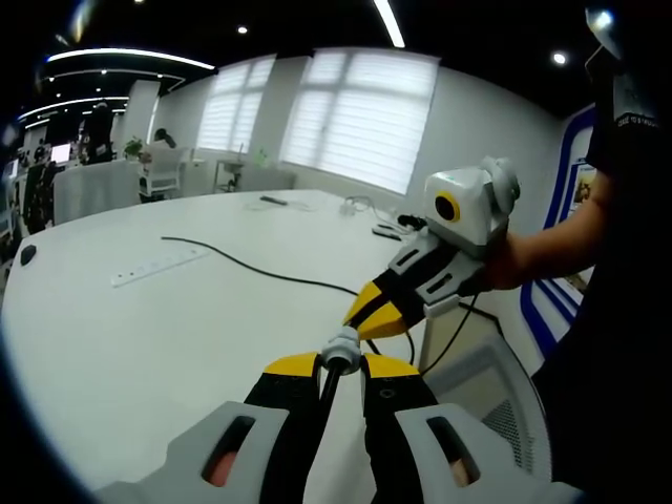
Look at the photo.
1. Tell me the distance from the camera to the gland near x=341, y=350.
11.0 centimeters
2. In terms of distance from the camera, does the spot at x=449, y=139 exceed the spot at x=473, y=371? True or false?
true
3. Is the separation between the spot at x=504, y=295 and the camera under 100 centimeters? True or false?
false
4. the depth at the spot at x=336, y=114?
240.3 centimeters
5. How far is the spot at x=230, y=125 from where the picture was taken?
316.1 centimeters
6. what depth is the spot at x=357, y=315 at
19.9 centimeters
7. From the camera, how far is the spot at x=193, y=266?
46.4 centimeters
